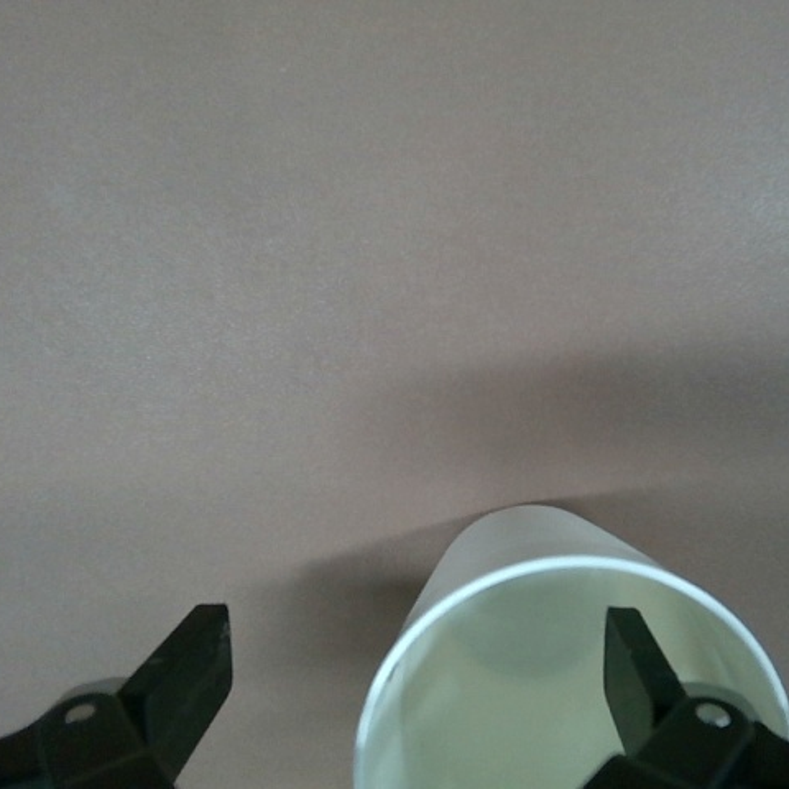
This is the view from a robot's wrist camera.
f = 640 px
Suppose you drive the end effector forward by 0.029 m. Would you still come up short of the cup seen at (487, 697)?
nope
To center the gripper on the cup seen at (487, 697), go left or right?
right
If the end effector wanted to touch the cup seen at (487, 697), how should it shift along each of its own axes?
0.019 m to the right, 0.023 m down, 0.013 m forward
